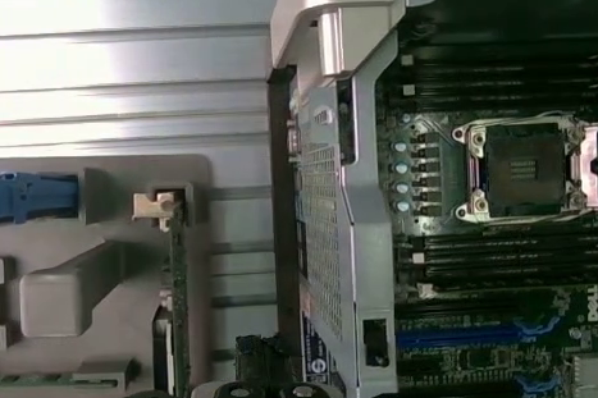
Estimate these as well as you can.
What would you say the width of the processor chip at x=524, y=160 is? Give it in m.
0.058 metres

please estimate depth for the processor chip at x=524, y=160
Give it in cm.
35.6 centimetres

